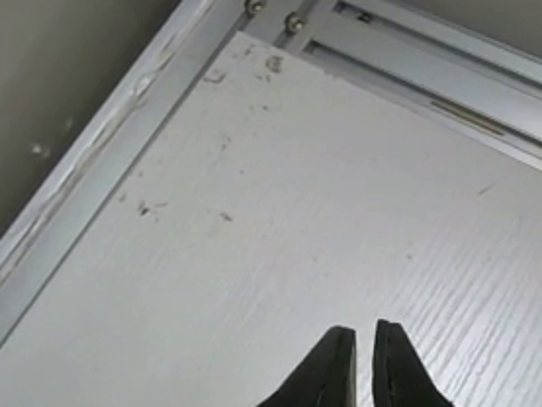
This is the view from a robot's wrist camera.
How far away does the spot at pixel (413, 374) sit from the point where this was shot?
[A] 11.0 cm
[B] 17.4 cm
[A]

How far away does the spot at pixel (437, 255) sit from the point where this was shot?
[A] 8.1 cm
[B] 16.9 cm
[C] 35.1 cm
[C]

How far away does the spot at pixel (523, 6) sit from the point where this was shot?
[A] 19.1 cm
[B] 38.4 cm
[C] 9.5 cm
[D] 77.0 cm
[B]

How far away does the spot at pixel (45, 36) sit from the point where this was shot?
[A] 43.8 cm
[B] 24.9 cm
[A]

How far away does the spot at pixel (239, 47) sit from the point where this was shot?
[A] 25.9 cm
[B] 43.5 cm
[B]

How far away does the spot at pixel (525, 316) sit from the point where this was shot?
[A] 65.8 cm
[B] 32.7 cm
[B]

